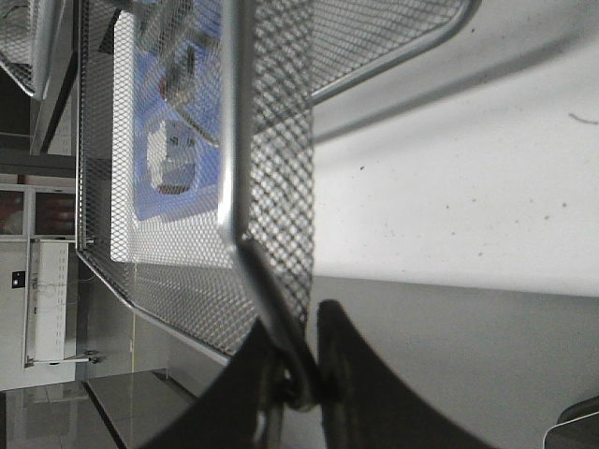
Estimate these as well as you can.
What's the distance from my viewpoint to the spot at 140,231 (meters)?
Approximately 0.295 m
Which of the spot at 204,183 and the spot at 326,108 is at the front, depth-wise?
The spot at 204,183
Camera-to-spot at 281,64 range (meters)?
Approximately 0.107 m
